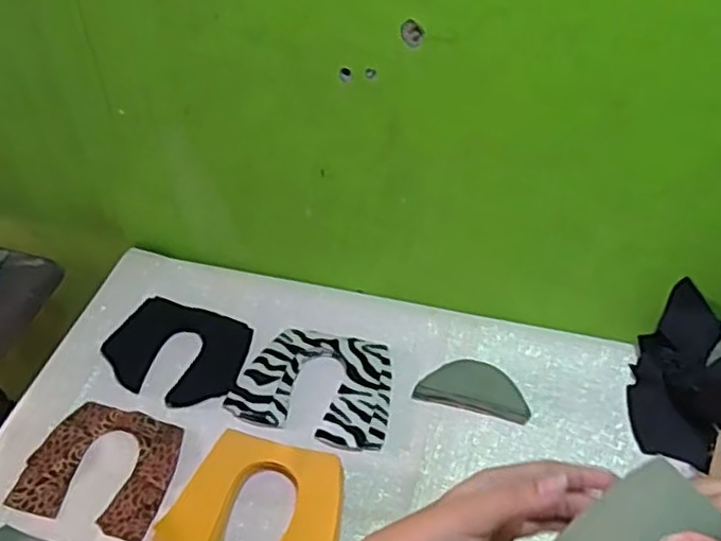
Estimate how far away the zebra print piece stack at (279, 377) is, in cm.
75.4
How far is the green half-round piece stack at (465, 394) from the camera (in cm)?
74.9
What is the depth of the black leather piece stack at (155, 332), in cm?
79.2
